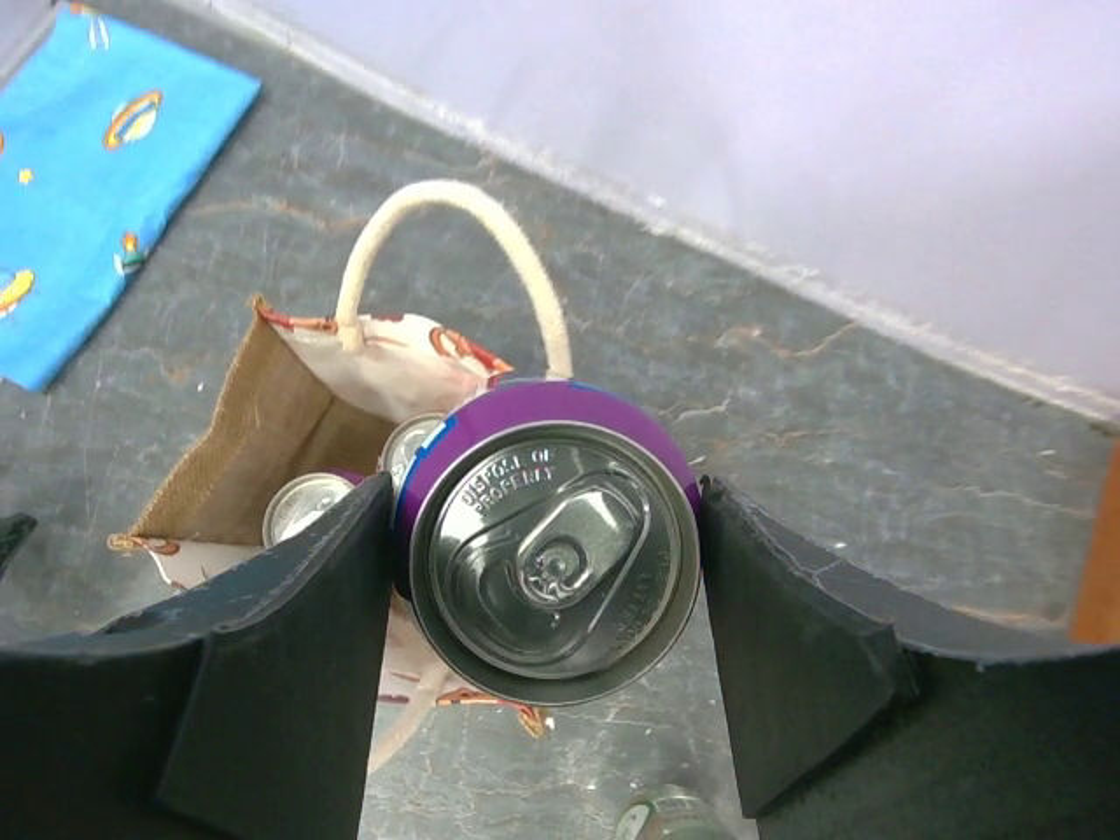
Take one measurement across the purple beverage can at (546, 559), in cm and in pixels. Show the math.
Real size ≈ 6.2 cm
Edges: (546, 380), (546, 704)
Size in the image = 704 − 380 = 324 px
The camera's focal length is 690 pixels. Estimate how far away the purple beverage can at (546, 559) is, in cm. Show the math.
Depth = focal length × real size / size in the image = 690 × 6.2 / 324 = 13.2 cm
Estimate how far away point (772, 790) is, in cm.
9.7
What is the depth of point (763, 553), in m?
0.10
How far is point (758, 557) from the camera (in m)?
0.10
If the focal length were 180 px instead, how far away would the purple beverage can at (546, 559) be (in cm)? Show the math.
Depth = focal length × real size / size in the image = 180 × 6.2 / 324 = 3.4 cm
